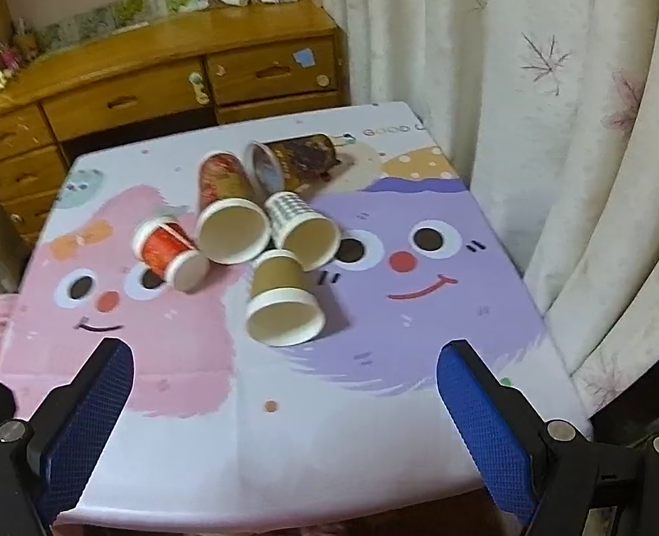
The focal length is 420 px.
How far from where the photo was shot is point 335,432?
0.43m

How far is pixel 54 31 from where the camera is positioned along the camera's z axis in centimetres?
152.6

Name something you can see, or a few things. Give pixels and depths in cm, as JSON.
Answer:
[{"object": "table", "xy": [268, 447], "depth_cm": 41.5}]

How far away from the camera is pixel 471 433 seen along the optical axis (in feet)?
0.34

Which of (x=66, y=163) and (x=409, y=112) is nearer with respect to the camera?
(x=409, y=112)

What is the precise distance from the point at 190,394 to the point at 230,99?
1189mm

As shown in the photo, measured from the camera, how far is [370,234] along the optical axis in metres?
0.63

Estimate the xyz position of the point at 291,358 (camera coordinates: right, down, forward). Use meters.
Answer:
(-0.044, 0.109, 0.490)

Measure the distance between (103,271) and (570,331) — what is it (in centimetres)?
67.9

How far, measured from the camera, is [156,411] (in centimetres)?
43.4

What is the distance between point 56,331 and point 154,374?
18.6 cm

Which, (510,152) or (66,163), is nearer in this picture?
(510,152)

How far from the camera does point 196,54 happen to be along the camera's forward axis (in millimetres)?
1214

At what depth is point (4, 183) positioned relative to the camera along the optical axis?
53.36 inches

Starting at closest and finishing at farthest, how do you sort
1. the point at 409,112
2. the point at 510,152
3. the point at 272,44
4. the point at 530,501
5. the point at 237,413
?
the point at 530,501
the point at 237,413
the point at 510,152
the point at 409,112
the point at 272,44

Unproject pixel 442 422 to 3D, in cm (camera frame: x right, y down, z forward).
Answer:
(13.0, 17.3, 43.1)

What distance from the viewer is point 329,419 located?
0.44 meters

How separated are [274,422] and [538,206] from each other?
0.45 meters
